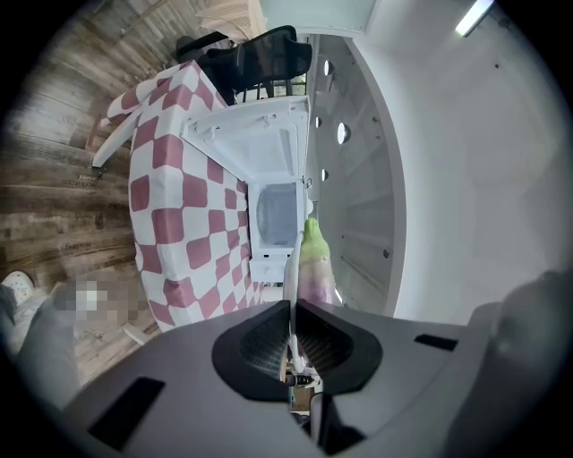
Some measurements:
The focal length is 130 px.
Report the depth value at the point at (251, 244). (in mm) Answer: 630 millimeters
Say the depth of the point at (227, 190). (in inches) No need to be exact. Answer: 17 inches
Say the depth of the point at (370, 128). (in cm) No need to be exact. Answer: 276 centimeters
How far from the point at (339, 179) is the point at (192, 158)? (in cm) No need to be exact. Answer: 579 centimeters
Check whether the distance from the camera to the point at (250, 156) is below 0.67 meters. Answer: yes
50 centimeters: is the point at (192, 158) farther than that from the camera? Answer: no
